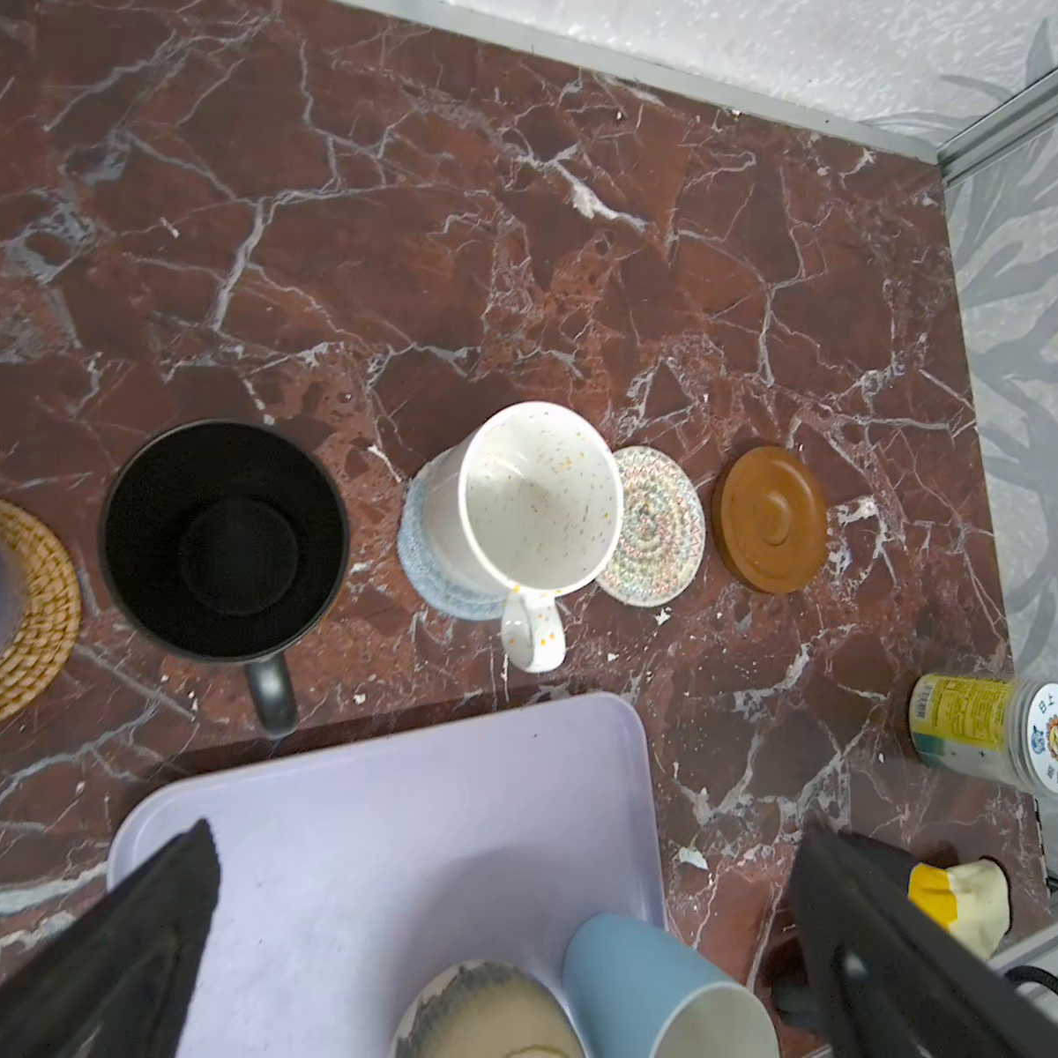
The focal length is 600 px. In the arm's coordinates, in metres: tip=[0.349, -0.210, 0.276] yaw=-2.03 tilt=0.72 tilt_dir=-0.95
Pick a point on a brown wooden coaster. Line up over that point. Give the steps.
Brown wooden coaster: pixel (26, 666)
Spot straight below the gripper: (318, 694)
Error right in the picture ≈ -0.136 m
Error up in the picture ≈ 0.018 m
Picture right, in the arm's axes = (cos(yaw), sin(yaw)) = (cos(-2.03), sin(-2.03)) = (-0.443, -0.896)
Picture up, in the arm's axes = (-sin(yaw), cos(yaw)) = (0.896, -0.443)
Move = error right × picture right + error up × picture up = -0.136 × (-0.443, -0.896) + 0.018 × (0.896, -0.443) = (0.076, 0.114) m
New position = tip + move = (0.349, -0.210) + (0.076, 0.114) = (0.425, -0.096) m
Distance to move = √(0.076² + 0.114²) = 0.137 m
Lined up before the move (within 0.02 m)? 0.137 ≥ 0.02, so no
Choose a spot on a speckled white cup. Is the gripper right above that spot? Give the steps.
Speckled white cup: pixel (526, 487)
Spot straight below the gripper: (318, 694)
Error right in the picture ≈ 0.122 m
Error up in the picture ≈ 0.117 m
Picture right, in the arm's axes = (cos(yaw), sin(yaw)) = (cos(-2.03), sin(-2.03)) = (-0.443, -0.896)
Picture up, in the arm's axes = (-sin(yaw), cos(yaw)) = (0.896, -0.443)
Move = error right × picture right + error up × picture up = 0.122 × (-0.443, -0.896) + 0.117 × (0.896, -0.443) = (0.051, -0.161) m
New position = tip + move = (0.349, -0.210) + (0.051, -0.161) = (0.400, -0.371) m
Distance to move = √(0.051² + (-0.161)²) = 0.169 m
Lined up (within 0.02 m)? 0.169 ≥ 0.02, so no
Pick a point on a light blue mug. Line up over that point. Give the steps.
Light blue mug: pixel (656, 1004)
Spot straight below the gripper: (318, 694)
Error right in the picture ≈ 0.155 m
Error up in the picture ≈ -0.137 m
Picture right, in the arm's axes = (cos(yaw), sin(yaw)) = (cos(-2.03), sin(-2.03)) = (-0.443, -0.896)
Picture up, in the arm's axes = (-sin(yaw), cos(yaw)) = (0.896, -0.443)
Move = error right × picture right + error up × picture up = 0.155 × (-0.443, -0.896) + (-0.137) × (0.896, -0.443) = (-0.191, -0.078) m
New position = tip + move = (0.349, -0.210) + (-0.191, -0.078) = (0.158, -0.288) m
Distance to move = √((-0.191)² + (-0.078)²) = 0.206 m
Lined up before the move (within 0.02 m)? 0.206 ≥ 0.02, so no
